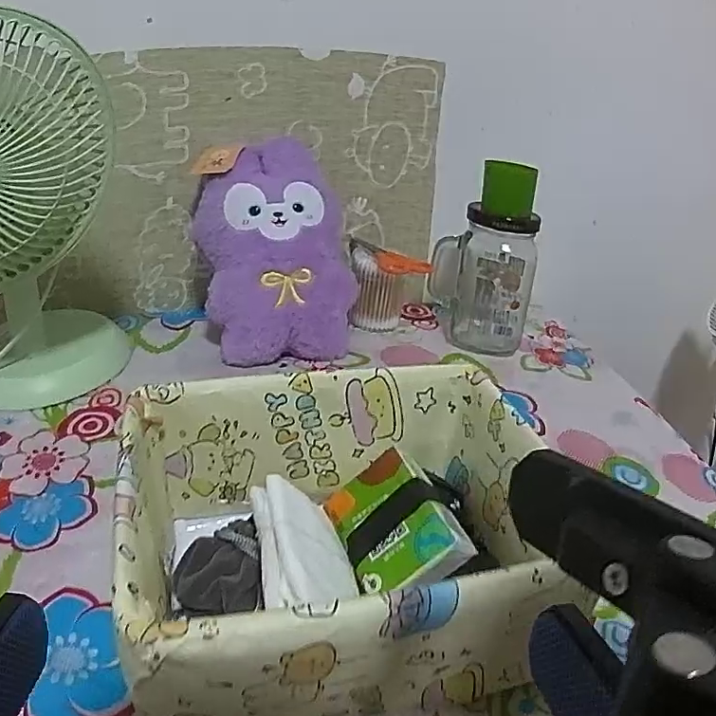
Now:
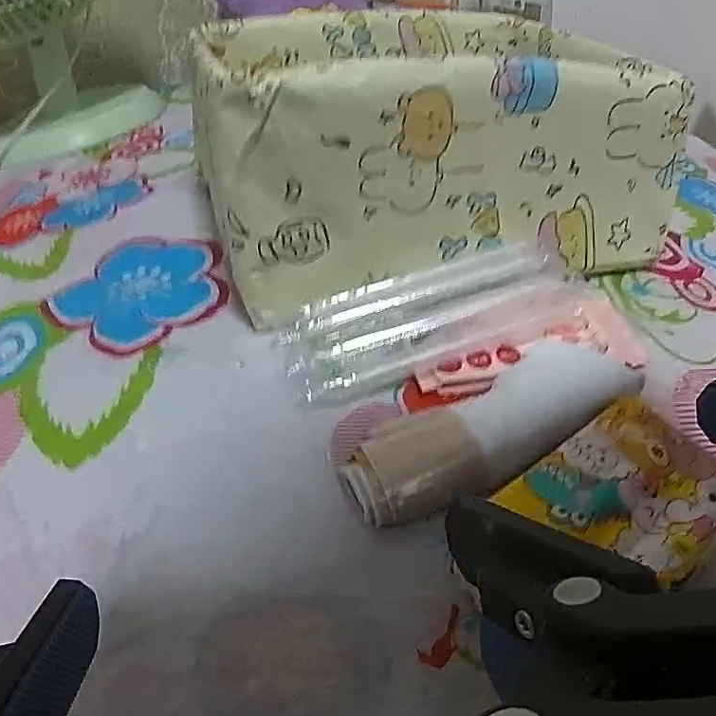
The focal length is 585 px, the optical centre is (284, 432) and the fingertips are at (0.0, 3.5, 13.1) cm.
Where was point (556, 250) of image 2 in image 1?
[440, 698]
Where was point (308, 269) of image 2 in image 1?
out of view
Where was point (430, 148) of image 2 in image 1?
[312, 676]
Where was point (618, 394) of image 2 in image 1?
out of view
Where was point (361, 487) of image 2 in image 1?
out of view
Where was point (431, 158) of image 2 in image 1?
[313, 681]
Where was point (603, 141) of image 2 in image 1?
[502, 627]
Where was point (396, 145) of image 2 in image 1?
[278, 680]
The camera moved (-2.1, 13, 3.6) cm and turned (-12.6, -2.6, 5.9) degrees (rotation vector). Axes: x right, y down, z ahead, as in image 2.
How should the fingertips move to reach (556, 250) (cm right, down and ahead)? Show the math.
Same point in image 1: (440, 698)
Lens distortion: too large to triangulate
Estimated depth: about 21.1 cm
Right of the camera: about 11.1 cm
Down from the camera: about -7.4 cm
Offset = (right, down, depth) - fingertips = (11.1, -7.4, 21.1) - (0.0, 3.5, 13.1) = (11.1, -10.9, 8.0) cm
Would the fingertips close on that exact spot? no
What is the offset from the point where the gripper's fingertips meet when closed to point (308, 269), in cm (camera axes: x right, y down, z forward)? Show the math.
Same point in image 1: out of view, so can't triangulate
Estimated depth: about 19.5 cm
Right of the camera: about 0.8 cm
Down from the camera: about -5.6 cm
Offset = (right, down, depth) - fingertips = (0.8, -5.6, 19.5) - (0.0, 3.5, 13.1) = (0.8, -9.1, 6.4) cm
Would the fingertips close on that exact spot? no
